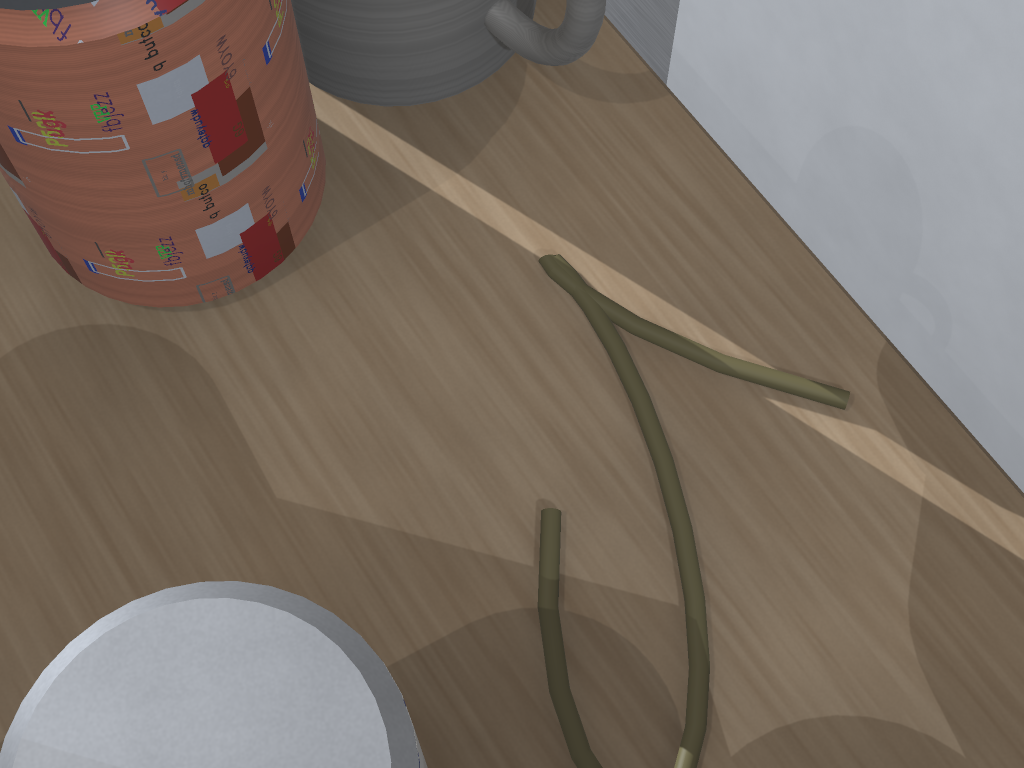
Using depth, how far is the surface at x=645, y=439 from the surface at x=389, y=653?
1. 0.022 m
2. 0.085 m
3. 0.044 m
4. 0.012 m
2. 0.085 m
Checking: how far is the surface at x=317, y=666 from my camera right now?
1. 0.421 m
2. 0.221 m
2. 0.221 m
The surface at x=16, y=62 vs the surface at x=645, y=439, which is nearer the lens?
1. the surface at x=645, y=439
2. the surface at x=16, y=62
2. the surface at x=16, y=62
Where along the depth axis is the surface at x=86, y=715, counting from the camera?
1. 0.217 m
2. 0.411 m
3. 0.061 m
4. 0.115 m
1. 0.217 m
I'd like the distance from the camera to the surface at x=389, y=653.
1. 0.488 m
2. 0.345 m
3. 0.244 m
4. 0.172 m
2. 0.345 m
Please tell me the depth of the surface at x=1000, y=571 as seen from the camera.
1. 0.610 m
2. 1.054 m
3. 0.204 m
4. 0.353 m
4. 0.353 m
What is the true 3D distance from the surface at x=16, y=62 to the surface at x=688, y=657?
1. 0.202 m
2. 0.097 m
1. 0.202 m
